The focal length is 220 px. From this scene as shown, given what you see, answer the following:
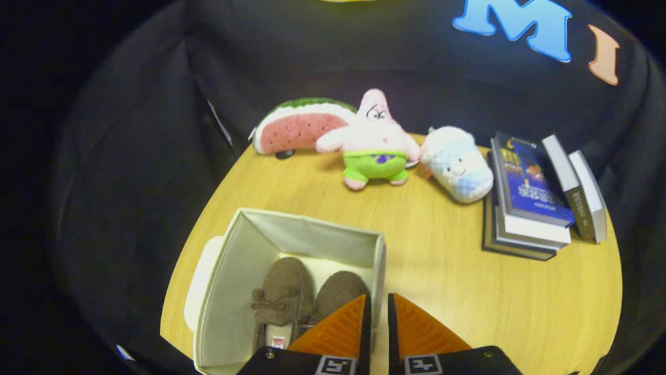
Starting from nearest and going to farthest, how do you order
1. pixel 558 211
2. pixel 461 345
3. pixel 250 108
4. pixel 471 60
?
1. pixel 461 345
2. pixel 558 211
3. pixel 471 60
4. pixel 250 108

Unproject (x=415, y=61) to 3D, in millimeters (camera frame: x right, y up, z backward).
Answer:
(199, 406, -499)

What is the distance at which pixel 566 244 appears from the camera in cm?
23.7

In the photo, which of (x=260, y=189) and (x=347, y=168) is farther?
(x=260, y=189)

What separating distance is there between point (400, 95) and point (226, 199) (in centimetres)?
57.0

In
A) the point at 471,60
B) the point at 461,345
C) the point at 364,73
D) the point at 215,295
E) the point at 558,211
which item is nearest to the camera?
the point at 461,345

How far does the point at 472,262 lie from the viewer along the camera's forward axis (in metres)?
0.331

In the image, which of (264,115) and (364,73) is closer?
(364,73)

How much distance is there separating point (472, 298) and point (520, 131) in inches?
24.33

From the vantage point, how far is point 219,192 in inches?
21.53

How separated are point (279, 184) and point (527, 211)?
0.524m

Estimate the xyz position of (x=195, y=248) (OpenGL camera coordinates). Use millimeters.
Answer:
(-331, -147, -437)

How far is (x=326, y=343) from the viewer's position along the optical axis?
3.14 inches

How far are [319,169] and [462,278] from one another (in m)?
0.413

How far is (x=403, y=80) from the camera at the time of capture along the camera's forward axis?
0.553 m

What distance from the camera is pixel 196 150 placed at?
834 millimetres

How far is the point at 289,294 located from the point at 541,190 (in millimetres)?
487

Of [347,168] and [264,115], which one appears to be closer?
[347,168]

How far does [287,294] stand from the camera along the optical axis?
27.7 cm

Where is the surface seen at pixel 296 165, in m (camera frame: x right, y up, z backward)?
(-0.093, 0.063, -0.566)

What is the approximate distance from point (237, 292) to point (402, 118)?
65.9 cm

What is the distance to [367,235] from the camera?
0.769 ft

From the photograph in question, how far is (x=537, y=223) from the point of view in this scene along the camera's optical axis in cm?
27.7
